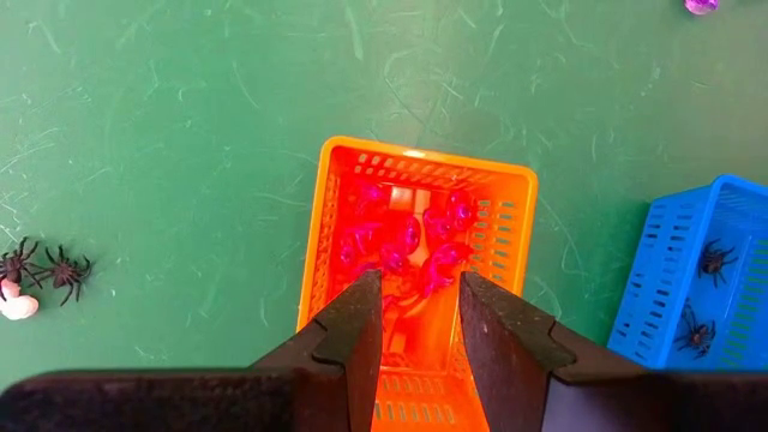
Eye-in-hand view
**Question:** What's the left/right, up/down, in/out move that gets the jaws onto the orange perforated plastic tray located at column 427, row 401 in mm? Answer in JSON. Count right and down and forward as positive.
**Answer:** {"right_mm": 14, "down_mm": 126, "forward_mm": 84}

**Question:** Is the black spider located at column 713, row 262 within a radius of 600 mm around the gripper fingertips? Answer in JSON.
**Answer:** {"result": true}

